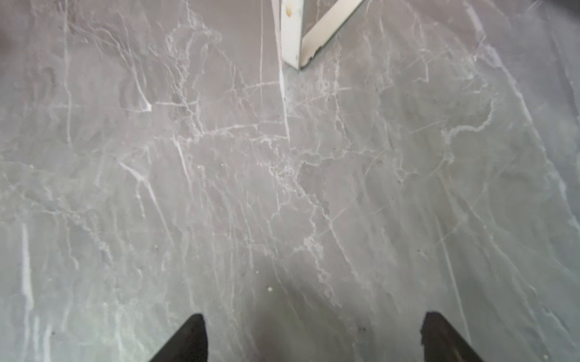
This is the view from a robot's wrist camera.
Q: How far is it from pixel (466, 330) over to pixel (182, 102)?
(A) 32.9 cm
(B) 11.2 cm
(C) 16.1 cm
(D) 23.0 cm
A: C
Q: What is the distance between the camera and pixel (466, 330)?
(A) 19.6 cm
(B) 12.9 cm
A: B
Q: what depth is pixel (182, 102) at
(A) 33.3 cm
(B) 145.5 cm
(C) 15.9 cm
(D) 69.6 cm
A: C
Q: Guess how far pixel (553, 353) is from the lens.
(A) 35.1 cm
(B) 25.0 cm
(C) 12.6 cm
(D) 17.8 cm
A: C
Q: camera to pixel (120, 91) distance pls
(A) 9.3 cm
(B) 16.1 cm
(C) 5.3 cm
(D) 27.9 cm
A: B
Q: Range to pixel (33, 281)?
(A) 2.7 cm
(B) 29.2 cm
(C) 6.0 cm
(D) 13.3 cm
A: D
